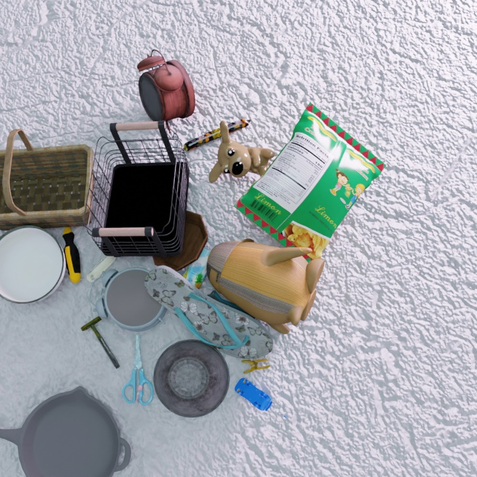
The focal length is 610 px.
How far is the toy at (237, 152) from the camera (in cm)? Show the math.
Endpoints: (218, 153), (275, 153)
Actual span ≈ 11.2 cm
Apparent span = 275 - 218 = 57 px
Depth = focal length × actual span / apparent span = 610 × 11.2 / 57 = 119.9 cm
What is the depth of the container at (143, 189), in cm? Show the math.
Endpoints: (137, 122), (137, 255)
Actual span ≈ 25.3 cm
Apparent span = 255 - 122 = 133 px
Depth = focal length × actual span / apparent span = 610 × 25.3 / 133 = 116.0 cm
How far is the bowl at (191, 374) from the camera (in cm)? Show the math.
Endpoints: (191, 339), (191, 417)
Actual span ≈ 14.5 cm
Apparent span = 417 - 339 = 78 px
Depth = focal length × actual span / apparent span = 610 × 14.5 / 78 = 113.4 cm
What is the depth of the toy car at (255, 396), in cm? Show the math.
Endpoints: (237, 382), (270, 406)
Actual span ≈ 7.7 cm
Apparent span = √((270 - 237)² + (406 - 382)²) = 41 px
Depth = focal length × actual span / apparent span = 610 × 7.7 / 41 = 114.6 cm
